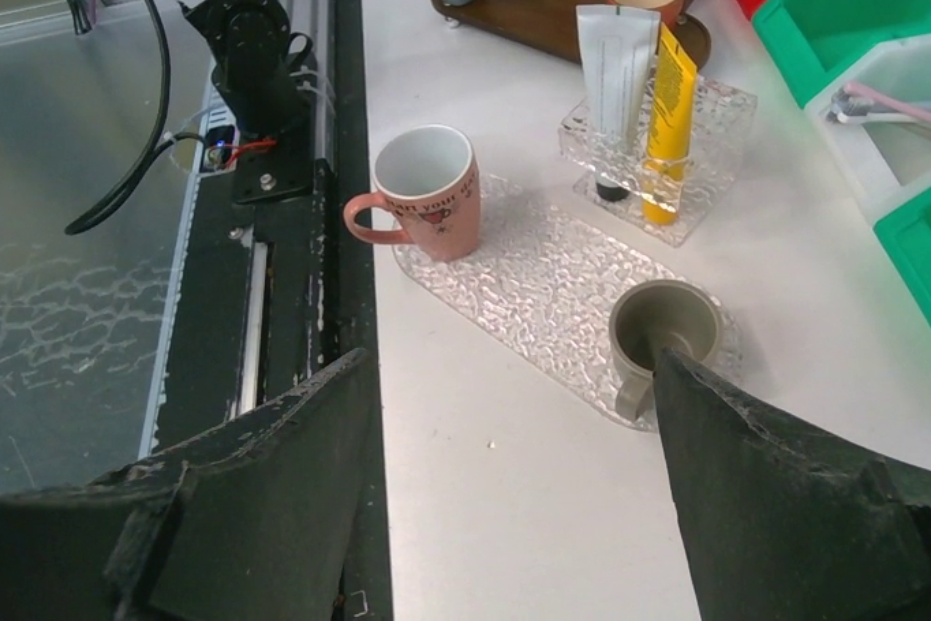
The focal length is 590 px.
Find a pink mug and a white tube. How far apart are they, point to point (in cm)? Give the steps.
Pink mug: at (407, 178), depth ≈ 41.5 cm
White tube: at (616, 27), depth ≈ 35.0 cm
Offset across the image ≈ 15.7 cm
Depth offset = 41.5 - 35.0 = 6.5 cm
Total distance = sqrt(offset across the image^2 + depth offset^2) = sqrt(15.7^2 + 6.5^2) = 17.0 cm
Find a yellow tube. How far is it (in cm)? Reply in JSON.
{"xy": [676, 78], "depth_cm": 34.3}
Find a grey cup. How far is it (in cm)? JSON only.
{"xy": [664, 317], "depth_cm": 37.9}
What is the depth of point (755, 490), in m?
0.087
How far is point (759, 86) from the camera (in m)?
0.524
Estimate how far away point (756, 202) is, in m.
0.458
